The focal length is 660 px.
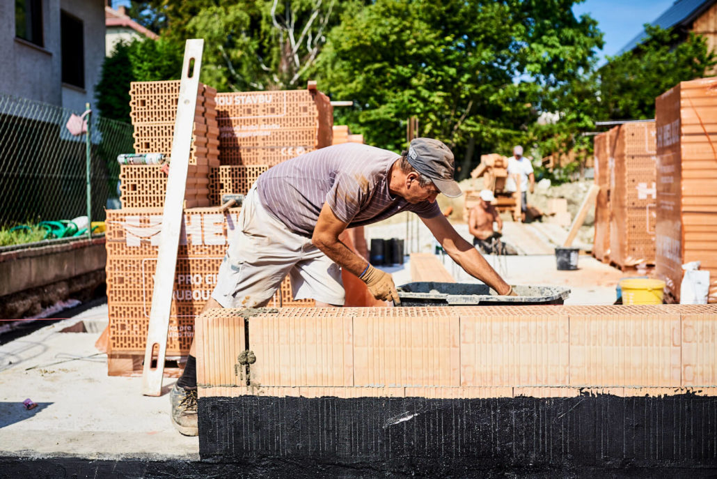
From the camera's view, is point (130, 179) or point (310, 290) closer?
point (310, 290)

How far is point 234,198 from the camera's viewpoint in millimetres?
5652

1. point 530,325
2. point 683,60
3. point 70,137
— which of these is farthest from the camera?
point 683,60

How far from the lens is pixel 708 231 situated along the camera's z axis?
22.5 feet

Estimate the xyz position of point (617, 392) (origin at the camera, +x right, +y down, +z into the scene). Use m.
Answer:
(1.24, 0.73, 3.17)

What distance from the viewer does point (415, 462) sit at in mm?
3221

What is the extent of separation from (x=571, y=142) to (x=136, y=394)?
27.9m

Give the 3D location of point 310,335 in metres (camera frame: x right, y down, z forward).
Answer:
(-0.24, 0.47, 3.27)

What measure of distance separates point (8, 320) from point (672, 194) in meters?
7.10

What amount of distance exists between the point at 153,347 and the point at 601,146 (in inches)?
442

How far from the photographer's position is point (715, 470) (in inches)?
123

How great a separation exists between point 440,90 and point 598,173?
50.5 feet

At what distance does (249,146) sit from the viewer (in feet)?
21.0

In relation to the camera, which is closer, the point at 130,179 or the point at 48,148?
the point at 130,179

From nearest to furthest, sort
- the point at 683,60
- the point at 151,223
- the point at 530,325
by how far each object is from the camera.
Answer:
the point at 530,325, the point at 151,223, the point at 683,60

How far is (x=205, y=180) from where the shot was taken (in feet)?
19.5

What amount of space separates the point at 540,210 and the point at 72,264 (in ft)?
53.8

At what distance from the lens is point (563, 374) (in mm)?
3188

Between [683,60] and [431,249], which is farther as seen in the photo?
[683,60]

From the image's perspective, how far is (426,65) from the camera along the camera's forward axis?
95.6 ft

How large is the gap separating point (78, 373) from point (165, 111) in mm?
2305

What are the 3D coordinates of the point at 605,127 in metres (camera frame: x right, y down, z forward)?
(11.00, -4.96, 29.47)

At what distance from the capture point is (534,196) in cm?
2320
